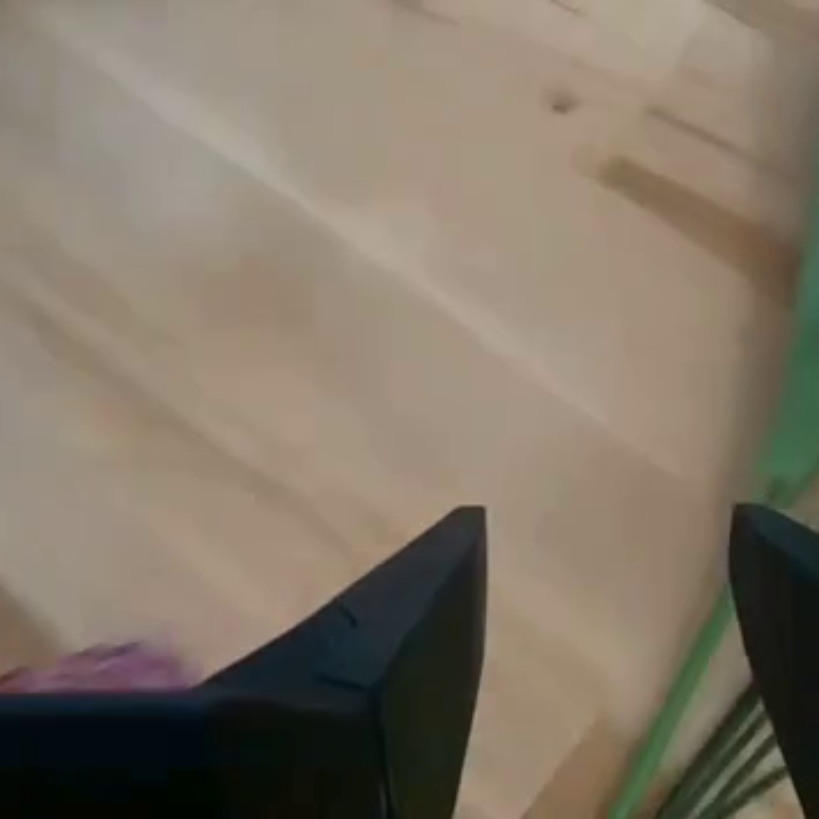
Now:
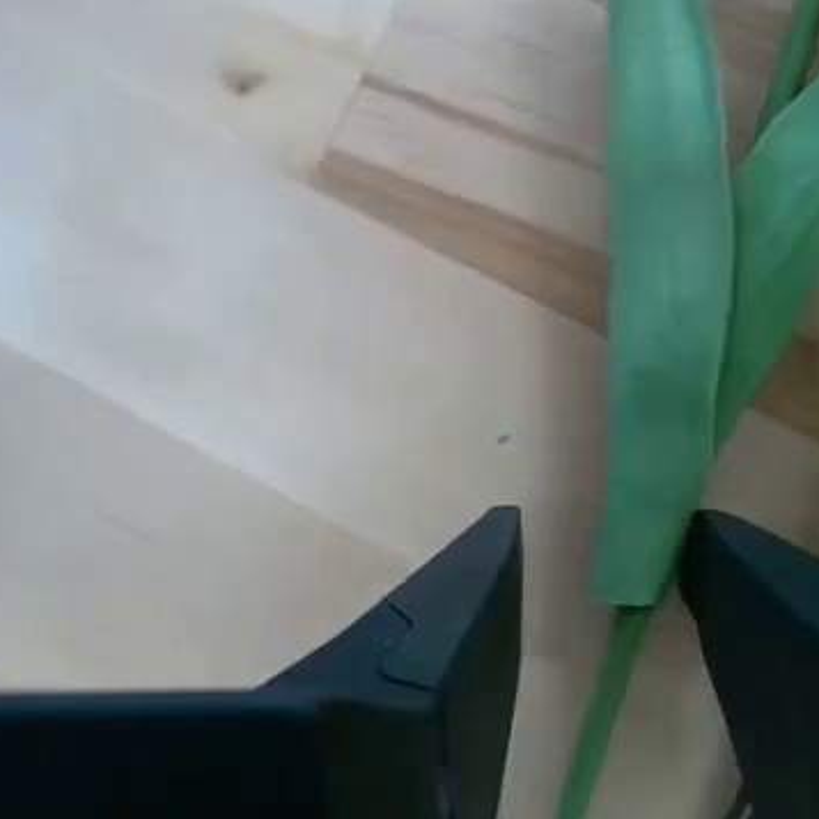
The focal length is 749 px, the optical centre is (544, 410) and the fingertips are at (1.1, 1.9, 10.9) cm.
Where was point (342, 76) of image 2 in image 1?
[631, 106]
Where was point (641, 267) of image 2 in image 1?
out of view
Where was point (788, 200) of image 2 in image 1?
out of view
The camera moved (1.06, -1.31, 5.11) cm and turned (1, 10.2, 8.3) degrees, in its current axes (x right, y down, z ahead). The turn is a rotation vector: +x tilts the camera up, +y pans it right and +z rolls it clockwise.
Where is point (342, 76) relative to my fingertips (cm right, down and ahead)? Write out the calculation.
Same point in image 1: (631, 106)
Lens distortion: small
Without the rotation = (631, 106) rotated by (-1, -10.2, -8.3) degrees = (454, 121)
Shift in x = 454 - 342 = 112 px
Pixels from centre = 454 - 544 = -90 px
Depth = (focal length × move right - pixels from centre × move ahead) / shift = (749 × 1.06 - (-90) × 5.11) / 112 = (793.94 - (-459.9)) / 112 = 1253.84 / 112 = 11.2 cm
Right of the camera = (x - centre x) × depth / focal length = (342 - 544) × 11.2 / 749 = -3.0 cm
Down from the camera = (y - centre y) × depth / focal length = (76 - 410) × 11.2 / 749 = -5.0 cm
Offset = (right, down, depth) - fingertips = (-3.0, -5.0, 11.2) - (1.1, 1.9, 10.9) = (-4.1, -6.9, 0.3) cm
If I closed now, would that point be between the fingertips? no
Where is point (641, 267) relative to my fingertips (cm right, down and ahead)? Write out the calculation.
Same point in image 1: out of view, so can't triangulate
Depth by eye ≈ 9.2 cm
Right of the camera = (x - centre x) × depth / focal length = (641 - 544) × 9.2 / 749 = 1.2 cm
Down from the camera = (y - centre y) × depth / focal length = (267 - 410) × 9.2 / 749 = -1.8 cm
Offset = (right, down, depth) - fingertips = (1.2, -1.8, 9.2) - (1.1, 1.9, 10.9) = (0.1, -3.7, -1.7) cm
If I closed now, would that point be between the fingertips? no
